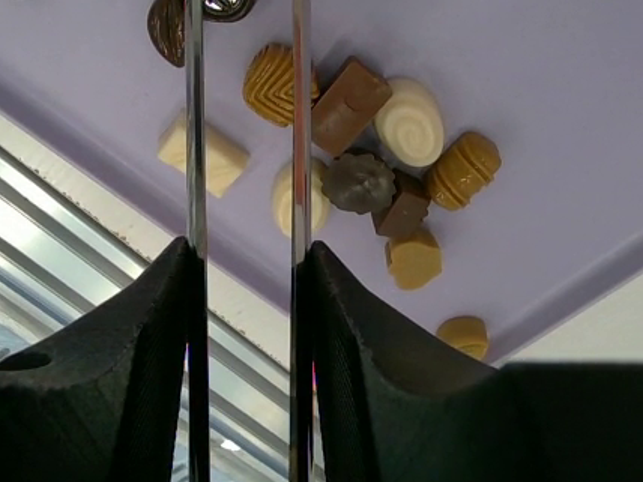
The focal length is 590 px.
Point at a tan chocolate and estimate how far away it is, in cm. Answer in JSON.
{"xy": [470, 164], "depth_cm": 23.7}
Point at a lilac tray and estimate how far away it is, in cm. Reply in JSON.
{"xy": [564, 11], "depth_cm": 21.8}
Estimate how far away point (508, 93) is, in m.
0.235
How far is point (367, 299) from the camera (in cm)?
10.8
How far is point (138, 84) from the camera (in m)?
0.245
